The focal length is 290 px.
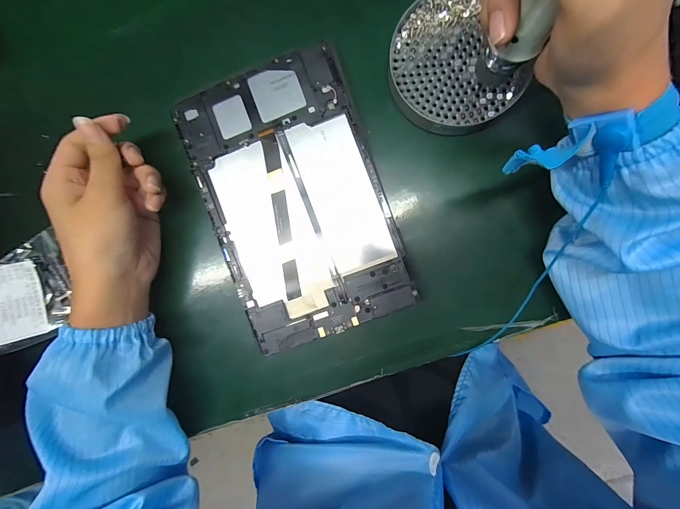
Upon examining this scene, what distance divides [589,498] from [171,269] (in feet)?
1.383

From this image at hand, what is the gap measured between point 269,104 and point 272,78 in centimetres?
2.2

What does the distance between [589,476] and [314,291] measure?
11.80 inches

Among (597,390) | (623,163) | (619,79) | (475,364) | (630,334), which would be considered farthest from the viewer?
(475,364)

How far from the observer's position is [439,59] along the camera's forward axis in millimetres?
251

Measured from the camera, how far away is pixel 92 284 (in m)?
0.224

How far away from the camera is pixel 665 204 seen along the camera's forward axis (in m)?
0.171

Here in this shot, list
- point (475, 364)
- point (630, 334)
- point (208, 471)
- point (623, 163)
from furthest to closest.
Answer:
point (208, 471)
point (475, 364)
point (630, 334)
point (623, 163)

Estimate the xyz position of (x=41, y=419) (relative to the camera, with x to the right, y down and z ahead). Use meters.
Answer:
(-0.239, 0.133, 0.236)

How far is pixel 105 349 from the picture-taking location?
22.8cm

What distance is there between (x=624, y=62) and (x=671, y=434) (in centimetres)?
22.2

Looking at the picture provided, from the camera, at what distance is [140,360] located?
24.1cm

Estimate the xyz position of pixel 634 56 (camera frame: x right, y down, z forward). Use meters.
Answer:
(0.138, -0.092, 0.137)

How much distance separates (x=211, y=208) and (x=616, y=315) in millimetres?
330

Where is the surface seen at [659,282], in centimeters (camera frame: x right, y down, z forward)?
(20.8, 1.8, 19.1)

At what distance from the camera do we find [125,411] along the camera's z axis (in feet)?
0.762

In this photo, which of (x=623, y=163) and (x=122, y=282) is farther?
(x=122, y=282)

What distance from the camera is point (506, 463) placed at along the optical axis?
28.7 centimetres

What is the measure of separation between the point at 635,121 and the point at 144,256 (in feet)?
1.134

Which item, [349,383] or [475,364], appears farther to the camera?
[475,364]

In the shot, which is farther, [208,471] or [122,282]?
[208,471]

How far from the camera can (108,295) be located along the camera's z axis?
230mm

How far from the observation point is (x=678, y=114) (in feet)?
0.515
